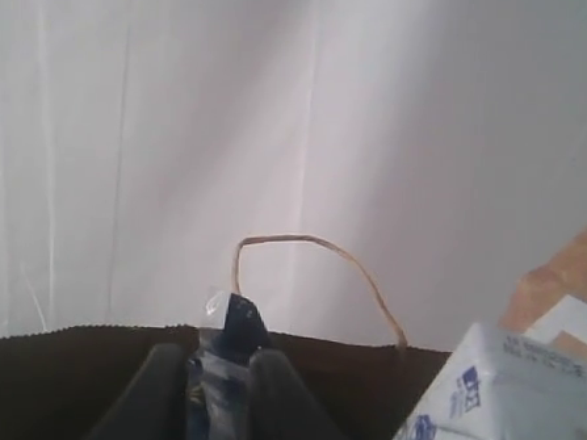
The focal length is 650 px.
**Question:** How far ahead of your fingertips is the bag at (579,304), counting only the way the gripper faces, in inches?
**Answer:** Something like 4.0 in.

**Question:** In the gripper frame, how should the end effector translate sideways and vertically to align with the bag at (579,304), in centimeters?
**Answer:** In the gripper's frame, pointing the fingers straight at the bag at (579,304) calls for a shift of 12.7 cm to the right and 3.4 cm down.

